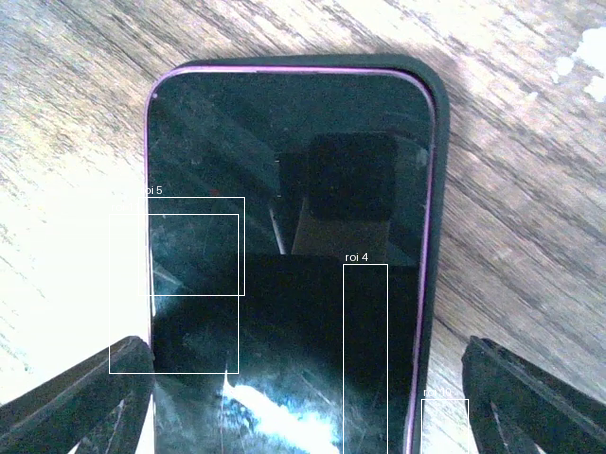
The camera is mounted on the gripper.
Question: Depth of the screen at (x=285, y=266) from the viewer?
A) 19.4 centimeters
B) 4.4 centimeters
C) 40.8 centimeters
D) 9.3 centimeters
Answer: D) 9.3 centimeters

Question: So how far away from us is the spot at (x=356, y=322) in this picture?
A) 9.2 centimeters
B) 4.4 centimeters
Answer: A) 9.2 centimeters

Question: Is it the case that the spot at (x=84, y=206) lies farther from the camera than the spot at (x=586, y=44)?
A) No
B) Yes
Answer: B) Yes

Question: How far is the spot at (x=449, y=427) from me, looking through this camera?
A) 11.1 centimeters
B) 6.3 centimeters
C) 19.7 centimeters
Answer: A) 11.1 centimeters

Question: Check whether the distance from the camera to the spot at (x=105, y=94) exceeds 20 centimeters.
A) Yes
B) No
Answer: B) No

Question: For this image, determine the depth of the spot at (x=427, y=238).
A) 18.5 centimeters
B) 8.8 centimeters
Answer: B) 8.8 centimeters

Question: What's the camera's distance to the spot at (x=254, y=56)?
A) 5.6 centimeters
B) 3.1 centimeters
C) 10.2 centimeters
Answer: C) 10.2 centimeters

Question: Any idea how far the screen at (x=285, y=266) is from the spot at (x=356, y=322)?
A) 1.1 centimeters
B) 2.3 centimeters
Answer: B) 2.3 centimeters

